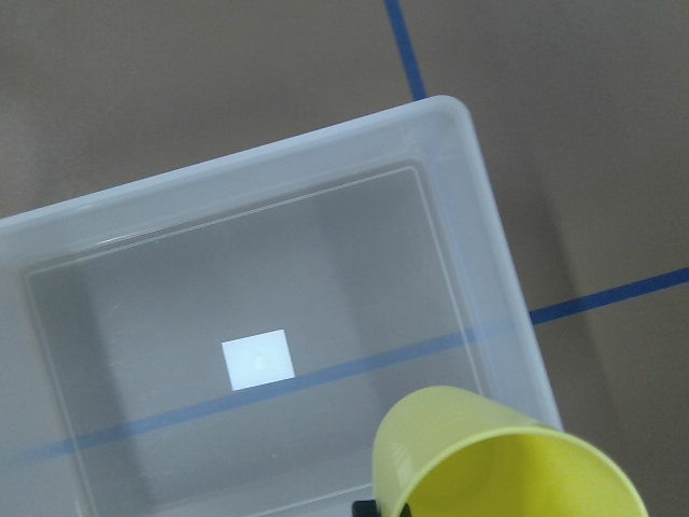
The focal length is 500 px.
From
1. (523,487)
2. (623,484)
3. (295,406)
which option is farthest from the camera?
(295,406)

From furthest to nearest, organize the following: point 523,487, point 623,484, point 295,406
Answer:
point 295,406 > point 523,487 > point 623,484

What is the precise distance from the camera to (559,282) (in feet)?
1.17

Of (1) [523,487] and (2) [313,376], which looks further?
(2) [313,376]

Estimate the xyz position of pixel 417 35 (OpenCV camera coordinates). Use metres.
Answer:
(0.051, -0.161, 0.357)

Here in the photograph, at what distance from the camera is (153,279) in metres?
0.35

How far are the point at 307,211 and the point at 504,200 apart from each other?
0.460 ft

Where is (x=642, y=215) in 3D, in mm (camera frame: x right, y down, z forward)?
(212, -32, 356)

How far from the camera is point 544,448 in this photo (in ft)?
0.64

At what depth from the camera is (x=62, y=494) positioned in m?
0.34

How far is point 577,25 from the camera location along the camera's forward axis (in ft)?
1.17

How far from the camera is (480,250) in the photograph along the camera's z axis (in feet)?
0.97

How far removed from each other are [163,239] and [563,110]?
29.9 centimetres

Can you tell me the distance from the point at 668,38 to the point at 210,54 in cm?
32.8

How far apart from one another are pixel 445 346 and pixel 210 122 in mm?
230

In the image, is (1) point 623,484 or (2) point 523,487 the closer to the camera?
(1) point 623,484

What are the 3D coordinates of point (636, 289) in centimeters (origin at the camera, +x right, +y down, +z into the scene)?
(20.8, 2.0, 35.6)

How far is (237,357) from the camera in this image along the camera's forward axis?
1.161 feet

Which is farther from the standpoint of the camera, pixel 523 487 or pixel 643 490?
pixel 643 490

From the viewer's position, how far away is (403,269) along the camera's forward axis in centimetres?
35.5

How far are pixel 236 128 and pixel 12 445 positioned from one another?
26.0 cm

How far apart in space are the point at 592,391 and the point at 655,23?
0.27m

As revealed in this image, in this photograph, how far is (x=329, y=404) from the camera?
0.35 m
